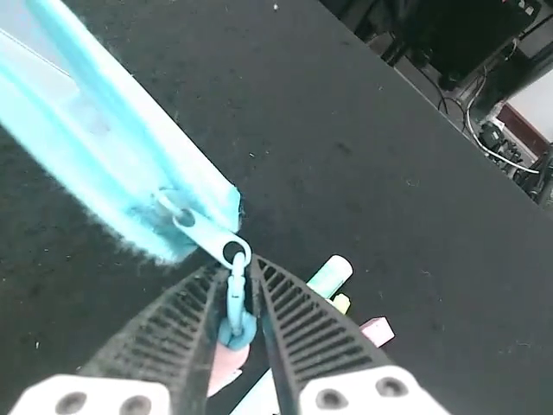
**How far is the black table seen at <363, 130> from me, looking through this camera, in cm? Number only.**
36.9

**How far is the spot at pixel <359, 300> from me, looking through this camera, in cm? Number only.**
30.8

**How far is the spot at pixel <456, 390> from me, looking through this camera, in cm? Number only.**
30.4

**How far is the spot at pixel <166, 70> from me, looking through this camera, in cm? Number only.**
33.2

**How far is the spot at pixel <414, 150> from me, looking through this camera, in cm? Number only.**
37.7

